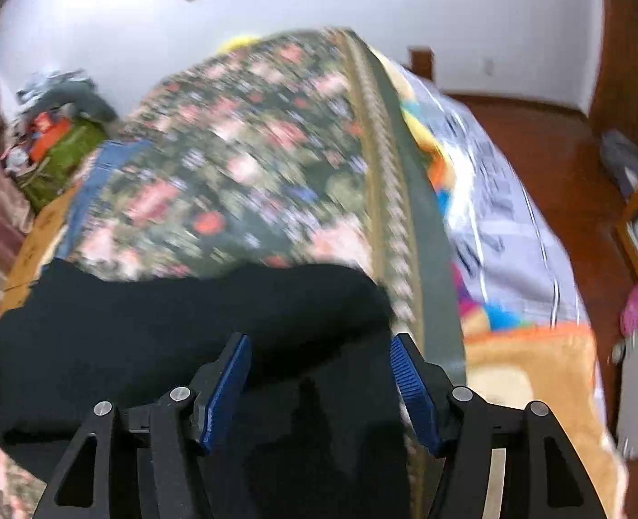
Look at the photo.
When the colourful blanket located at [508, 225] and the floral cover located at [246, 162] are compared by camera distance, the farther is the floral cover.
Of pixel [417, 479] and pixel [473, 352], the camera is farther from pixel [473, 352].
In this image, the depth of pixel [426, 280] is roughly 7.9 inches.
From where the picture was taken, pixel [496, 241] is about 8.9 inches away.
